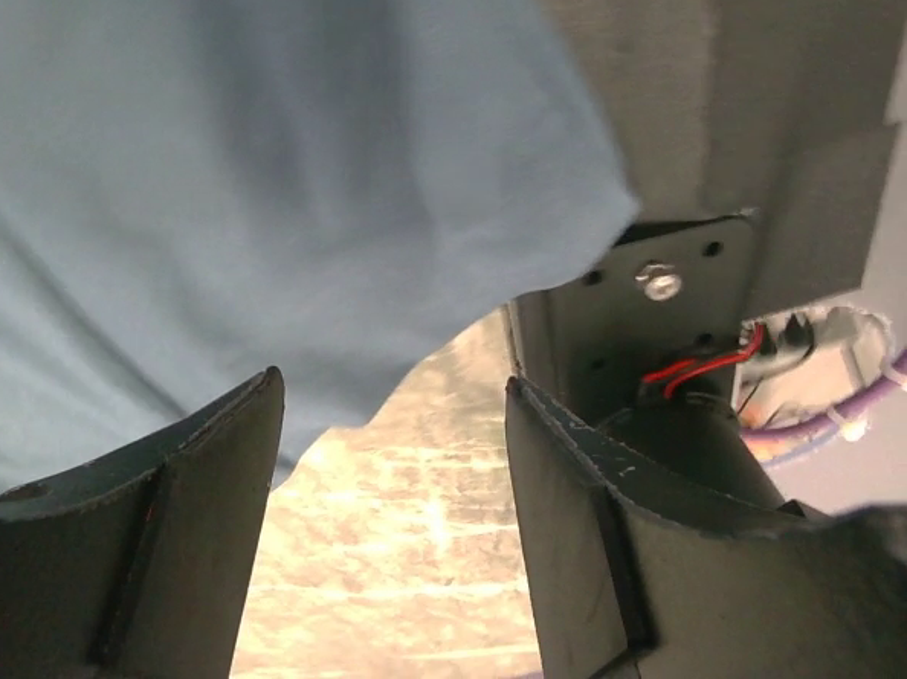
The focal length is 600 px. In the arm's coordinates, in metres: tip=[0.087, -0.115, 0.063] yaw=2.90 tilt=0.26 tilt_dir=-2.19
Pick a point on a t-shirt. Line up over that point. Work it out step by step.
T-shirt: at (220, 164)
Going straight down, the gripper lands at: (382, 262)
Offset right in the picture ≈ -0.046 m
Offset up in the picture ≈ 0.037 m
Picture right, in the arm's axes = (cos(yaw), sin(yaw)) = (cos(2.90), sin(2.90)) = (-0.971, 0.239)
Picture up, in the arm's axes = (-sin(yaw), cos(yaw)) = (-0.239, -0.971)
Move = offset right · picture right + offset up · picture up = -0.046 · (-0.971, 0.239) + 0.037 · (-0.239, -0.971) = (0.036, -0.047) m
Target = tip + move = (0.087, -0.115) + (0.036, -0.047) = (0.123, -0.162) m
Distance to move = √(0.036² + (-0.047)²) = 0.059 m
Lined up before moving (within 0.02 m)? 0.059 ≥ 0.02, so no
